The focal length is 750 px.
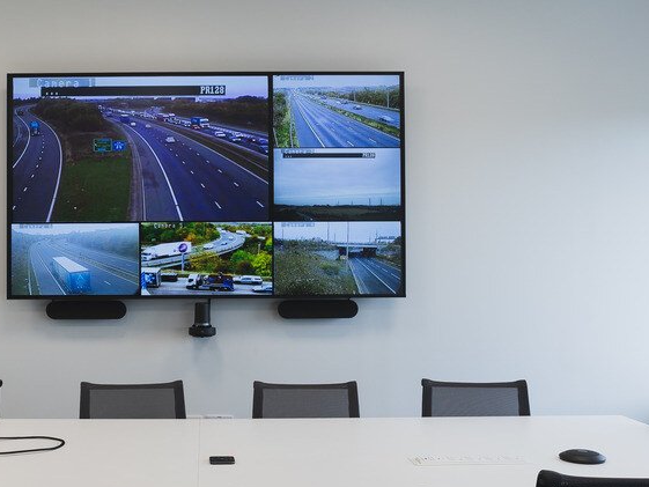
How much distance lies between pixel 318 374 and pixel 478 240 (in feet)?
4.35

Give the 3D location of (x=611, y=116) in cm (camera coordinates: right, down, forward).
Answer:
(173, -81, 524)

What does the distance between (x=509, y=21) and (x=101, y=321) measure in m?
3.23

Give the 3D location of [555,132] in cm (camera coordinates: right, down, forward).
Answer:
(139, -71, 517)

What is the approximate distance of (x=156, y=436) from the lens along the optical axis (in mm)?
3097

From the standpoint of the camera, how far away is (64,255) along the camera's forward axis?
173 inches

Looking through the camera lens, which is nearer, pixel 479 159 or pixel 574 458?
pixel 574 458

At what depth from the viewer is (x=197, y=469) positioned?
8.67 feet

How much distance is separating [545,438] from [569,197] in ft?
7.31

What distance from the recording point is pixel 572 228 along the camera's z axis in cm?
518

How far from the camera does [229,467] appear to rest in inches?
105

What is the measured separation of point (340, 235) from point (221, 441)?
1958 millimetres

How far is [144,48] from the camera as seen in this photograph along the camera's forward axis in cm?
459

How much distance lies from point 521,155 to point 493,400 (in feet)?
6.12

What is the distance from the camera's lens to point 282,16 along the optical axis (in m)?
4.80

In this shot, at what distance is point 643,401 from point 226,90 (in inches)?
130

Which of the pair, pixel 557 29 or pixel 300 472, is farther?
pixel 557 29

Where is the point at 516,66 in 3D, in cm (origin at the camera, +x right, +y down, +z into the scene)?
(115, -113, 513)

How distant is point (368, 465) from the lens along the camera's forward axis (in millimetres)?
2776

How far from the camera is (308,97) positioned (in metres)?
4.71
